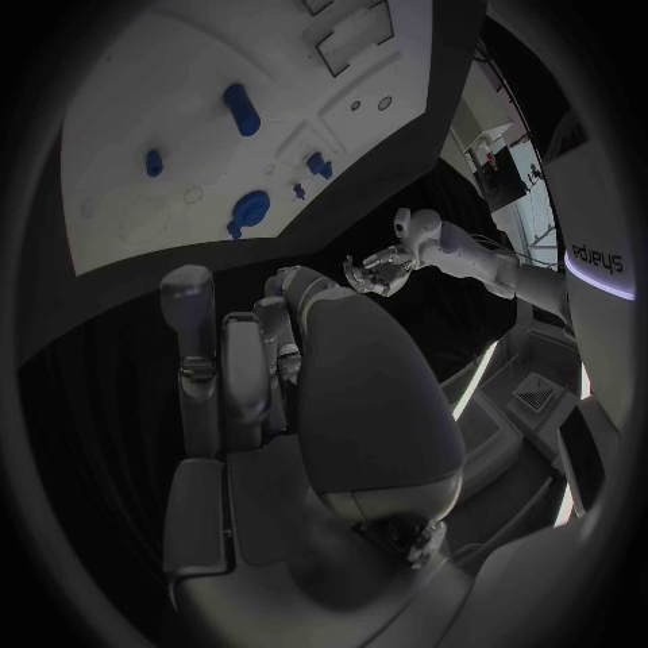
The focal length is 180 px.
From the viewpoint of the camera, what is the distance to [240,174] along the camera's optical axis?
189 mm

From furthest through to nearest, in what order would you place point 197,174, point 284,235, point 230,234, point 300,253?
1. point 300,253
2. point 284,235
3. point 230,234
4. point 197,174

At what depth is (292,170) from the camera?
23.9 centimetres

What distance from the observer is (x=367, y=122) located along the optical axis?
0.200m

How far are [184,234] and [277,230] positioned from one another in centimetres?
23.7

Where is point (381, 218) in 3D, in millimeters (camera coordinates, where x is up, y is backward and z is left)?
(510, -1004, -377)

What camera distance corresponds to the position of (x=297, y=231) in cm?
50.2

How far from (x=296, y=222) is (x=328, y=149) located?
219 millimetres

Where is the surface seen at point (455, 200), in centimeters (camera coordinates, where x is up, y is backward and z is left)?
(75.0, -104.2, -104.3)

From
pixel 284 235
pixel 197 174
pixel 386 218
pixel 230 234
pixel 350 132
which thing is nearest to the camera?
pixel 197 174

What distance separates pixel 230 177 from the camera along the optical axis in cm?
18.1

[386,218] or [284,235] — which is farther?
[386,218]

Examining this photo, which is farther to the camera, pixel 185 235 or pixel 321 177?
pixel 321 177

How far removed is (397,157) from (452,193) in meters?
1.169

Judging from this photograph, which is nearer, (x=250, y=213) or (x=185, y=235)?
(x=185, y=235)

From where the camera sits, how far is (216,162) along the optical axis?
14.0cm

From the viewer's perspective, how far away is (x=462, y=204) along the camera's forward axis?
1045 mm

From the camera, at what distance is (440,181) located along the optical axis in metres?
1.024

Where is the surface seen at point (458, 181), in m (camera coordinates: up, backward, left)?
(0.899, -1.028, -1.105)

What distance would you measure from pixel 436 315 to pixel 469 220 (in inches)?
26.86

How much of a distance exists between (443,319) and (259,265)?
4.335ft

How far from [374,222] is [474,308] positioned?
1.019 m

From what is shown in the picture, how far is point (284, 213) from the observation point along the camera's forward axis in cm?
35.6
